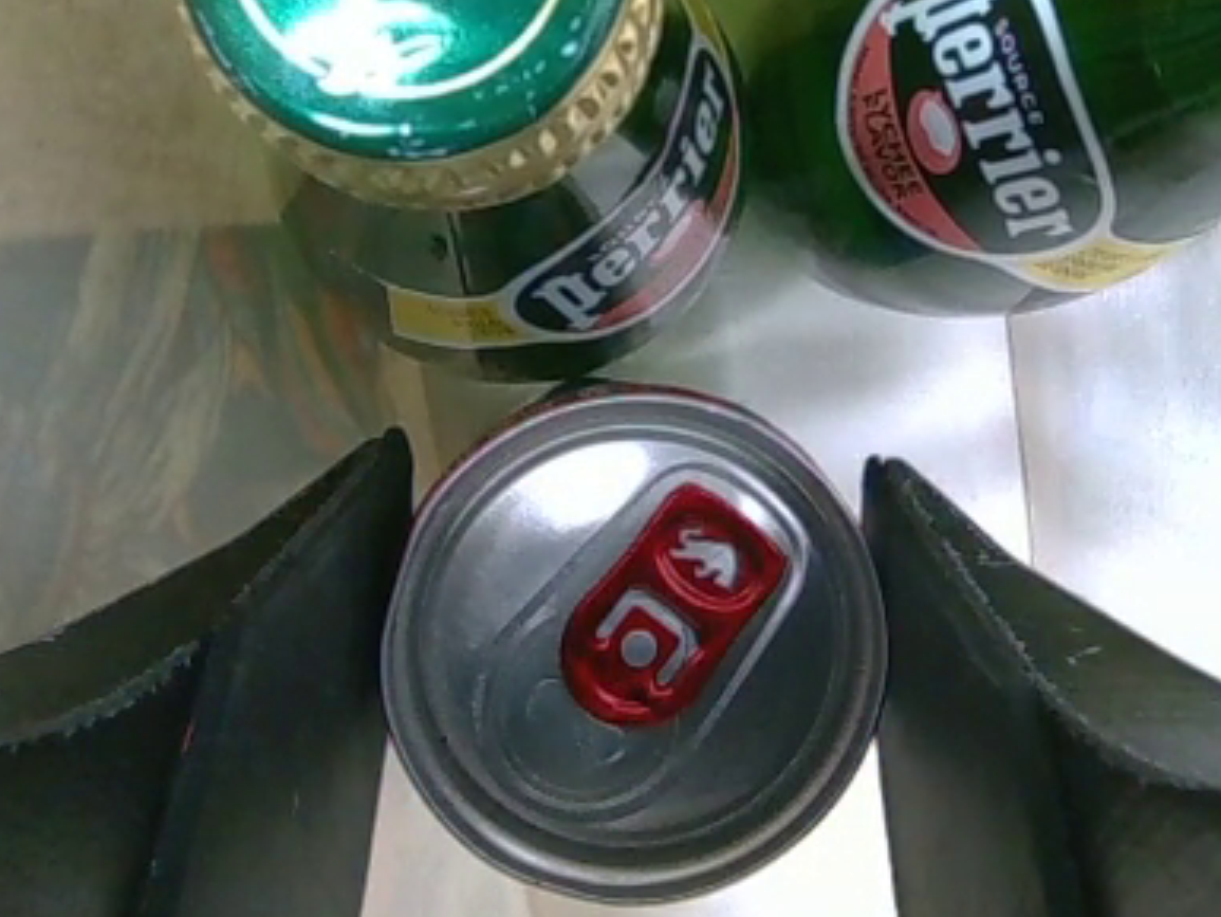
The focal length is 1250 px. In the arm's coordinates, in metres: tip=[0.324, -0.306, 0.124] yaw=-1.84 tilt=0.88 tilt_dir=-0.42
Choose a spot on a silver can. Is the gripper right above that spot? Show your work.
Silver can: pixel (632, 642)
Where the gripper would land: (647, 482)
Offset right in the image ≈ -0.005 m
Offset up in the image ≈ -0.012 m
Image right, in the arm's axes = (cos(yaw), sin(yaw)) = (cos(-1.84), sin(-1.84)) = (-0.266, -0.964)
Image up, in the arm's axes = (-sin(yaw), cos(yaw)) = (0.964, -0.266)
Move = offset right × image right + offset up × image up = -0.005 × (-0.266, -0.964) + (-0.012) × (0.964, -0.266) = (-0.010, 0.008) m
Goal = tip + move = (0.324, -0.306) + (-0.010, 0.008) = (0.314, -0.298) m
Distance to move = √((-0.010)² + 0.008²) = 0.013 m
Lined up (within 0.02 m)? 0.013 < 0.02, so yes
